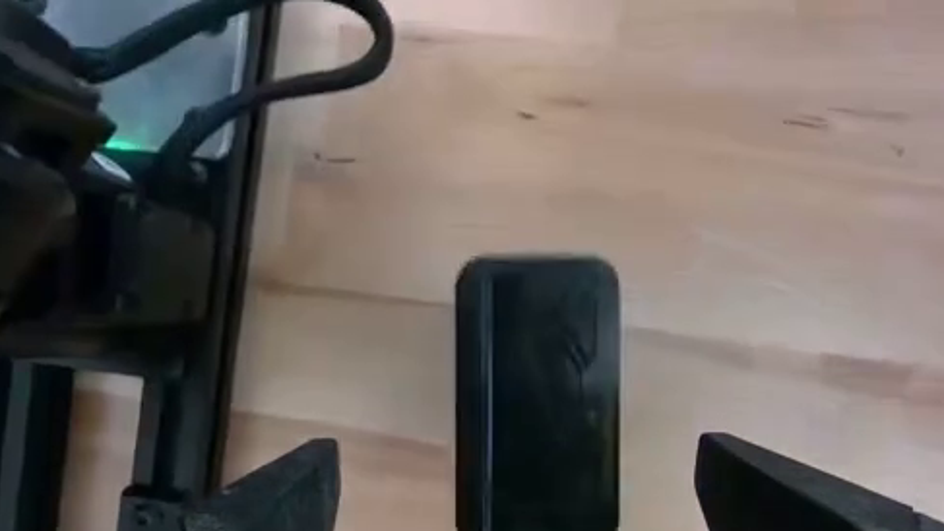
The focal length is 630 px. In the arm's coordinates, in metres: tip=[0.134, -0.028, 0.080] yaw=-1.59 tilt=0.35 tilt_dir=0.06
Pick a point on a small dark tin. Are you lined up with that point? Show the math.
Small dark tin: at (539, 404)
Spot straight below the gripper: (506, 453)
Offset right in the picture ≈ 0.006 m
Offset up in the picture ≈ 0.009 m
Picture right, in the arm's axes = (cos(yaw), sin(yaw)) = (cos(-1.59), sin(-1.59)) = (-0.019, -1.000)
Picture up, in the arm's axes = (-sin(yaw), cos(yaw)) = (1.000, -0.019)
Move = offset right × picture right + offset up × picture up = 0.006 × (-0.019, -1.000) + 0.009 × (1.000, -0.019) = (0.009, -0.006) m
Target = tip + move = (0.134, -0.028) + (0.009, -0.006) = (0.143, -0.034) m
Distance to move = √(0.009² + (-0.006)²) = 0.011 m
Lined up (within 0.02 m)? 0.011 < 0.02, so yes
